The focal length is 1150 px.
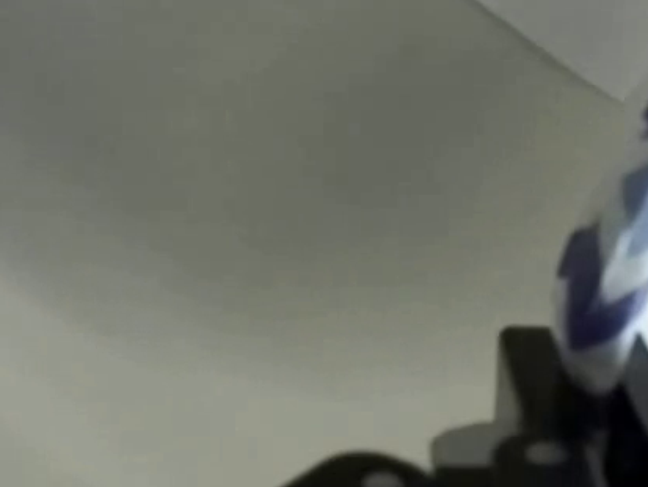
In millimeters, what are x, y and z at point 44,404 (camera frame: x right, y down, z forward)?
(-69, 40, 287)

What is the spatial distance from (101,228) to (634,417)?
153 millimetres

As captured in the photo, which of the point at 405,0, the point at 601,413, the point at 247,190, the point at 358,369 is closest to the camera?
the point at 601,413

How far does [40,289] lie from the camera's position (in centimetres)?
27.2

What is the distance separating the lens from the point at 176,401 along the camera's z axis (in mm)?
287

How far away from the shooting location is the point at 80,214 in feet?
0.864

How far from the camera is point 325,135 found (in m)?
0.255

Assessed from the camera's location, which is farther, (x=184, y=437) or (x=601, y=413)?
(x=184, y=437)

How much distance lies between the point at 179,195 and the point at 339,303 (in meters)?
0.046

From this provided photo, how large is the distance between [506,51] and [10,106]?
0.351ft

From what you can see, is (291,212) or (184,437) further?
(184,437)

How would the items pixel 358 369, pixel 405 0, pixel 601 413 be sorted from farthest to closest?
1. pixel 358 369
2. pixel 405 0
3. pixel 601 413

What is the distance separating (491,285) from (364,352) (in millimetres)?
35

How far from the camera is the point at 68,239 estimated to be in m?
0.266

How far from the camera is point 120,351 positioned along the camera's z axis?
0.280 meters

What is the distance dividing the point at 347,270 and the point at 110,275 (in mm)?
55

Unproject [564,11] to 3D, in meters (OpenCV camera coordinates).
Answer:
(0.050, -0.048, 0.238)

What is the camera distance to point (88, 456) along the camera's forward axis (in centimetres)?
29.4

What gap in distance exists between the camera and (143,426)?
290 millimetres

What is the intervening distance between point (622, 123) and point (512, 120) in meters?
0.024

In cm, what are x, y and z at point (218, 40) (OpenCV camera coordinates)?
(-2.2, -4.3, 24.5)

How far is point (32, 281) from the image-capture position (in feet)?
0.890

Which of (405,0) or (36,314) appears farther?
(36,314)
